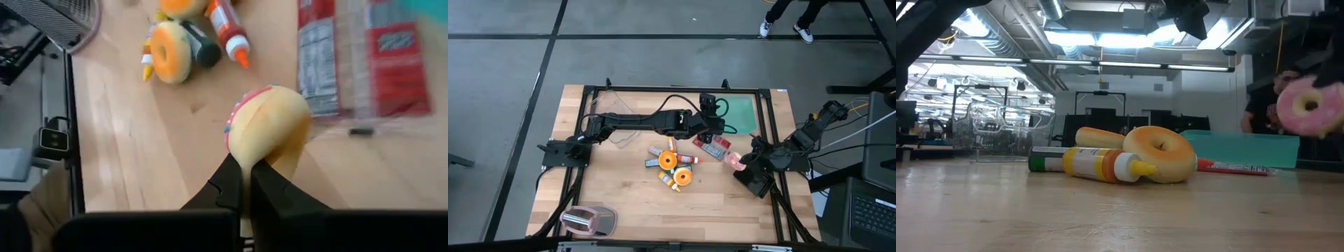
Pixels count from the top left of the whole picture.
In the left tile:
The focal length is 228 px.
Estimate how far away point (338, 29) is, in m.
0.229
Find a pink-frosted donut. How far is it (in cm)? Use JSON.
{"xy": [270, 126], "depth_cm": 9.7}
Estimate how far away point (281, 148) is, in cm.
10.4
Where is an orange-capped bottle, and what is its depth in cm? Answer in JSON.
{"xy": [225, 28], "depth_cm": 27.9}
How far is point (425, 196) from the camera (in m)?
0.169
